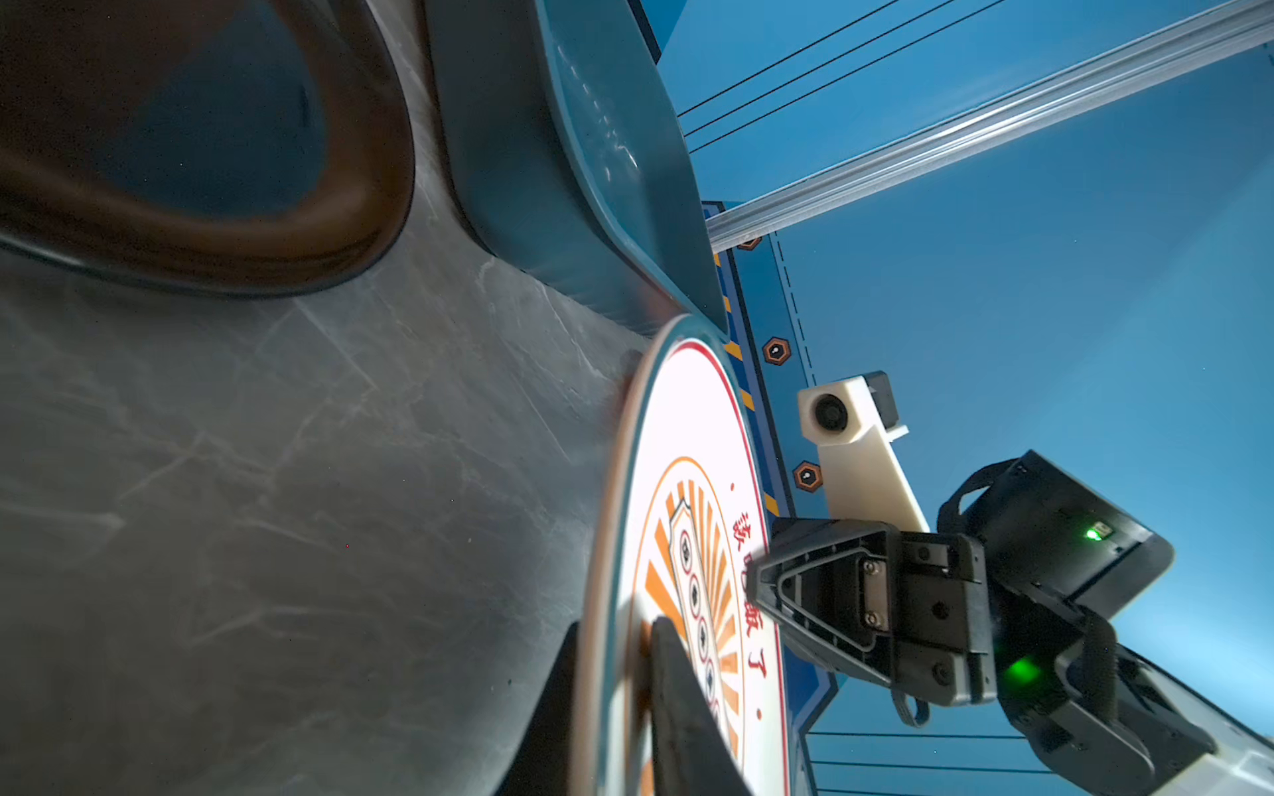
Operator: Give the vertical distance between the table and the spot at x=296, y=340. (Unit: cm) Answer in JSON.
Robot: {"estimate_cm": 0.0}
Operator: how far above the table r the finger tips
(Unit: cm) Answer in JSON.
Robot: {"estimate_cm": 8.4}
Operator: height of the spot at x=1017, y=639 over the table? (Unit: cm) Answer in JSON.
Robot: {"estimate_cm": 20.6}
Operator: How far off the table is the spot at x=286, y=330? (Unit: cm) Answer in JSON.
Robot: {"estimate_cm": 0.0}
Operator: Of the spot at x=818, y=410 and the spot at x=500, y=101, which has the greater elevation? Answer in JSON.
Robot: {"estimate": "spot at x=818, y=410"}
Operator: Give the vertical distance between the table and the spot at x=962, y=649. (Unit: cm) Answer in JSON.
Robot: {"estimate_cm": 16.6}
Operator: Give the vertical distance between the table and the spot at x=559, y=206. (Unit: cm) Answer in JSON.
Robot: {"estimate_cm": 5.6}
